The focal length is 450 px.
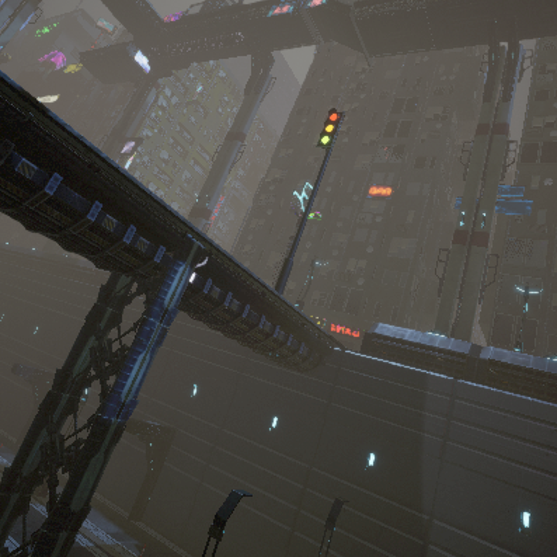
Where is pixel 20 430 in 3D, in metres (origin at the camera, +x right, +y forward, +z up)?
(-18.79, 35.24, -10.75)

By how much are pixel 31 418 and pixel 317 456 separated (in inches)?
859

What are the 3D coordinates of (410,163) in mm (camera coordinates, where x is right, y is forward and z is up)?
(12530, 41068, 11034)

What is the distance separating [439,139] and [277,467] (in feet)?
106

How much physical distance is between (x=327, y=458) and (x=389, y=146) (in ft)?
96.6

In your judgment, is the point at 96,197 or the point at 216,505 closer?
the point at 96,197

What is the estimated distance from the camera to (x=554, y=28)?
29.6 meters

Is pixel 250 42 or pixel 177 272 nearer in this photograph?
pixel 177 272

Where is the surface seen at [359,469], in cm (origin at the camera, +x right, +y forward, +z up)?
(397, 2289, -900)

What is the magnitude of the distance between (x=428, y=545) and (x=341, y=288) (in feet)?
68.4

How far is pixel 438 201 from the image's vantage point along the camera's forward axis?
41472mm

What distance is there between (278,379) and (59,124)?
19259 millimetres

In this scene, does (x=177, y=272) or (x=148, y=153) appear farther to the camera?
(x=148, y=153)

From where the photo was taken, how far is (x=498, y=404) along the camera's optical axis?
20821mm

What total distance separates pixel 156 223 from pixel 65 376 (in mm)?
6004

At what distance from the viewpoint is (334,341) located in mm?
24954

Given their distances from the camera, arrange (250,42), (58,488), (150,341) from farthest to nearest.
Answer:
1. (250,42)
2. (58,488)
3. (150,341)

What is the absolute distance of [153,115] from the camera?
68.8 metres

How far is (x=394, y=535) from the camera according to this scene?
827 inches

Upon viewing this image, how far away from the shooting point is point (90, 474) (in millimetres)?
13948

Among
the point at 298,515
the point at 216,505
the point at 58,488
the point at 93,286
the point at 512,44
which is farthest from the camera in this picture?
the point at 93,286

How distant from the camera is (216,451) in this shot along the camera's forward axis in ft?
87.6

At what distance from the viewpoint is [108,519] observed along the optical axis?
2579 centimetres
